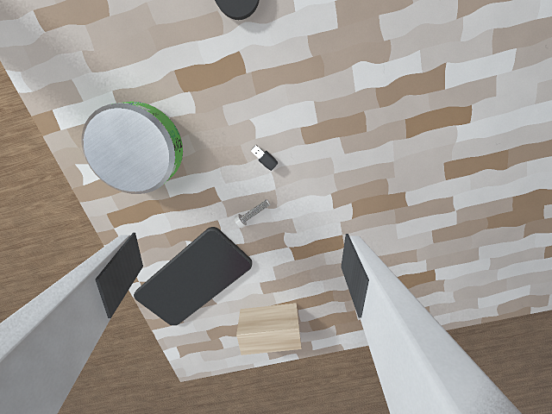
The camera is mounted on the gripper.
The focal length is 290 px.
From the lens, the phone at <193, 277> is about 35.3cm away.
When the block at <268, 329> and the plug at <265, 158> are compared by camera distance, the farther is the block.
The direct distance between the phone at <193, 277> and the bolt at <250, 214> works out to 11.1cm.
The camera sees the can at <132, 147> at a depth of 26.5cm.
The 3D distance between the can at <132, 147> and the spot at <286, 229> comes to 18.1cm.
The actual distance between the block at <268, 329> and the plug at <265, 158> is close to 20.1cm.
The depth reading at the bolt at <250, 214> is 32.0cm.
